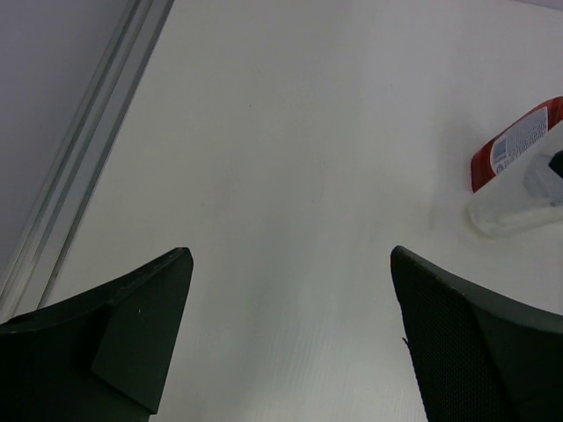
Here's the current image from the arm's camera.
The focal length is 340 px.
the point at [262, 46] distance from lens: 49.4 centimeters
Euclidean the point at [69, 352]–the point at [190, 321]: 33.8 centimeters
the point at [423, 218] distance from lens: 43.0 centimeters
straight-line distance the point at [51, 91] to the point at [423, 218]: 51.0 centimeters
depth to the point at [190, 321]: 38.7 centimeters
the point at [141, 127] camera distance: 45.2 centimeters
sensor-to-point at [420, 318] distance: 11.5 centimeters
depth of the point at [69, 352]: 6.9 centimeters
